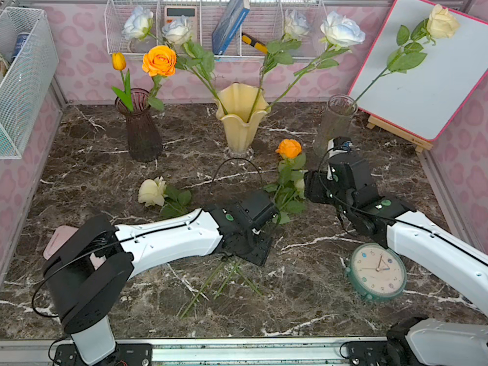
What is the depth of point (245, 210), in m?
0.677
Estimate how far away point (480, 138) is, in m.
0.962
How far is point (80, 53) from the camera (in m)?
1.125
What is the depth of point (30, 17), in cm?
100.9
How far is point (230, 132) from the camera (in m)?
0.957
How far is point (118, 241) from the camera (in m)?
0.485
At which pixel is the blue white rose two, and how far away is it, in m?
(295, 25), 0.838 m
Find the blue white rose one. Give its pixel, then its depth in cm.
(138, 26), 80.5 cm
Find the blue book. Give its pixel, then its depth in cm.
(234, 15), 89.6 cm
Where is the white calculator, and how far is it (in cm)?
(172, 12), 96.9 cm
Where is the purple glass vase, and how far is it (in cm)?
(144, 138), 101.4 cm
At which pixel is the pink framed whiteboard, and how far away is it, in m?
(437, 100), 0.967 m
